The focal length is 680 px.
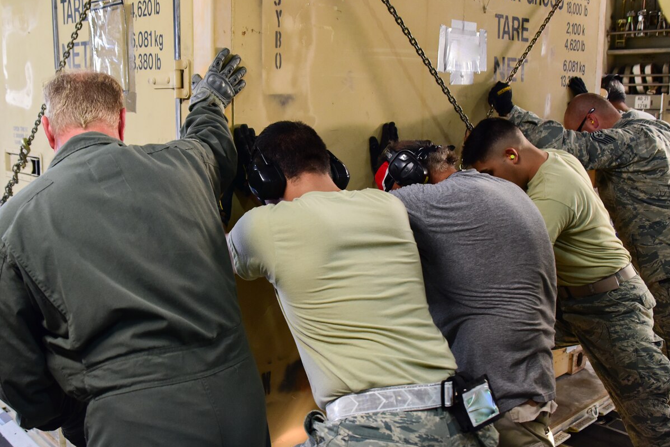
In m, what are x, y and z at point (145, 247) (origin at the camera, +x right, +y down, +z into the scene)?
(-0.53, 0.07, 1.91)

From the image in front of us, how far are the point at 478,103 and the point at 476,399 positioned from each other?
214cm

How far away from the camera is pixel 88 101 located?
2.18 metres

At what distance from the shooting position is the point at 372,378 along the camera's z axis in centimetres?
200

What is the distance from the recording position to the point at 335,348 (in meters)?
2.05

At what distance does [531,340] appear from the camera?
2.35 metres

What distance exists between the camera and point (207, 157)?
238 cm

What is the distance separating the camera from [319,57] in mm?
2921

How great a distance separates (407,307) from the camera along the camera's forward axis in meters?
2.10

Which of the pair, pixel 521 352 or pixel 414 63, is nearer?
pixel 521 352

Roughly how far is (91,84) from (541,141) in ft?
7.53

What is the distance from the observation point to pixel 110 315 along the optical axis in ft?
5.96

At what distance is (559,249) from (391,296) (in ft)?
4.52

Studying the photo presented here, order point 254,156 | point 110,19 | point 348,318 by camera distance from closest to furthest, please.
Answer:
point 348,318, point 254,156, point 110,19

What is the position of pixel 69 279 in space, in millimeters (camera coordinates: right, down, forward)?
(-715, 152, 1834)

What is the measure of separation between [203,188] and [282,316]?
3.14 feet

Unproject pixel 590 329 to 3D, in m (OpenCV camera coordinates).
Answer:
(1.24, 0.52, 3.26)

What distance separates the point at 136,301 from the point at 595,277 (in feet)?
7.22

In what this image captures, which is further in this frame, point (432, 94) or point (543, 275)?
point (432, 94)

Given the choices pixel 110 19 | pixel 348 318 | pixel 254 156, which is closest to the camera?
pixel 348 318

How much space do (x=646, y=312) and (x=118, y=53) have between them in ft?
8.99

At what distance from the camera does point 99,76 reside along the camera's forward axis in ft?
7.31
